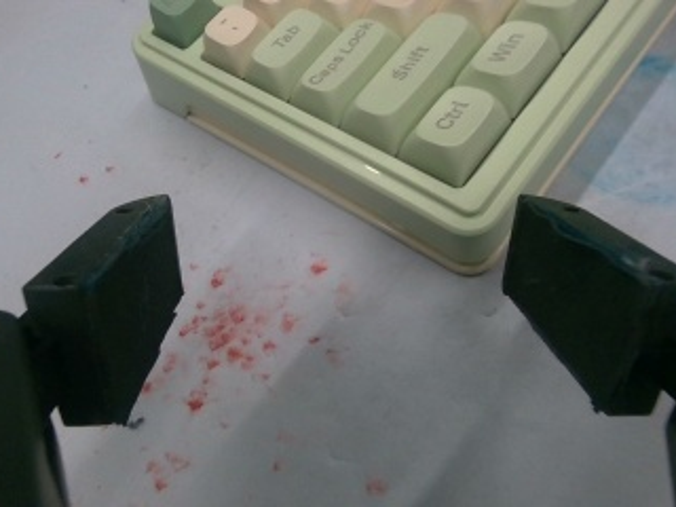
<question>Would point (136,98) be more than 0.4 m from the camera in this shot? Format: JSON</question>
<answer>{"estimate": false}</answer>
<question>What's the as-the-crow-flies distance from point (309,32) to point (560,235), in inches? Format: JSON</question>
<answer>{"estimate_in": 3.5}</answer>
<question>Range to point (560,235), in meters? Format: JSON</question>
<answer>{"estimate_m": 0.085}</answer>
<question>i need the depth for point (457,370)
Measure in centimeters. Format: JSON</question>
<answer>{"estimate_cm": 11.1}</answer>
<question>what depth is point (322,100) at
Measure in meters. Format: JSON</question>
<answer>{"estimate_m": 0.121}</answer>
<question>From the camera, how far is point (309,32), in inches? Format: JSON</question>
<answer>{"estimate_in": 5.1}</answer>
